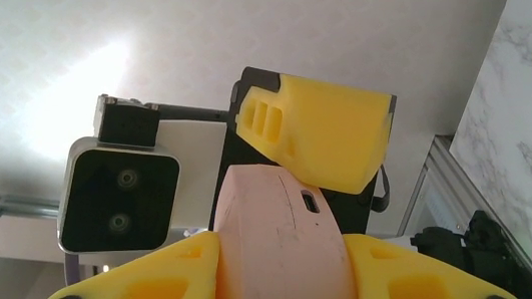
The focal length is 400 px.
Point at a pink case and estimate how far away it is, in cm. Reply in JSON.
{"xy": [286, 286], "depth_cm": 7.3}
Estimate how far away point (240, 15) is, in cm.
69.5
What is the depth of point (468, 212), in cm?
67.8
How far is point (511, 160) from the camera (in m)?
0.586
